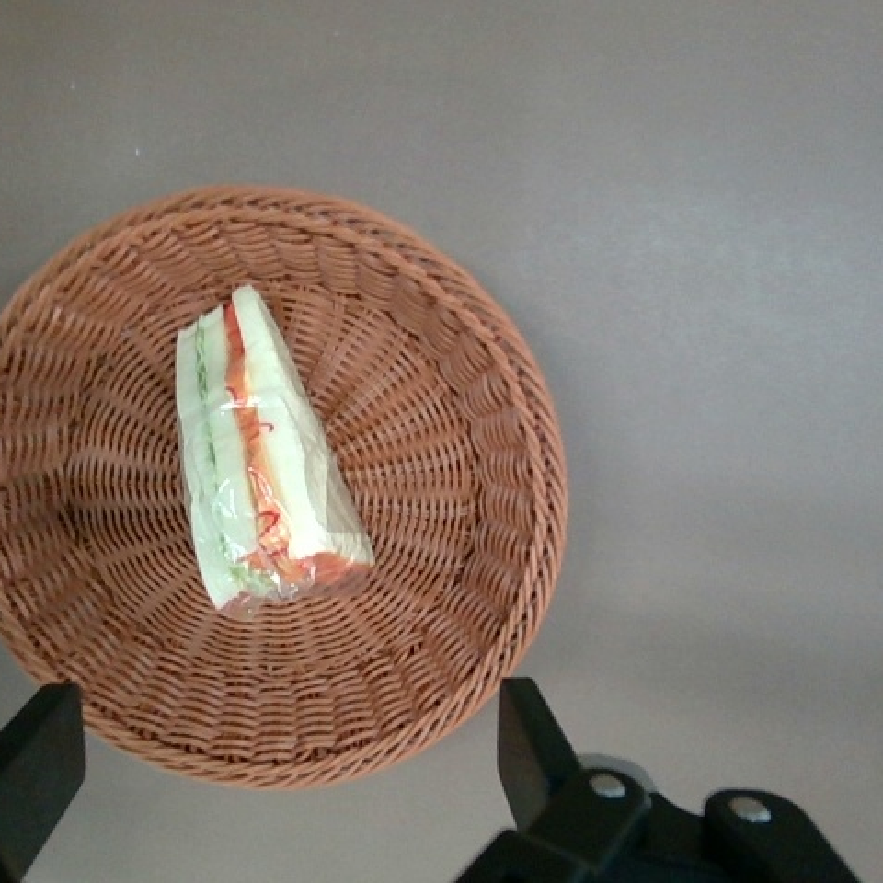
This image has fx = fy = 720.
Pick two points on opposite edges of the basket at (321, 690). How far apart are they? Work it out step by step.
Real span ≈ 29.0 cm
Opposite edges: (259, 188), (259, 786)
Span in the image = 786 - 188 = 598 px
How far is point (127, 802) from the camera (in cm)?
42.7
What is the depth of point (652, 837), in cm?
9.9
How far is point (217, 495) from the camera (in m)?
0.269
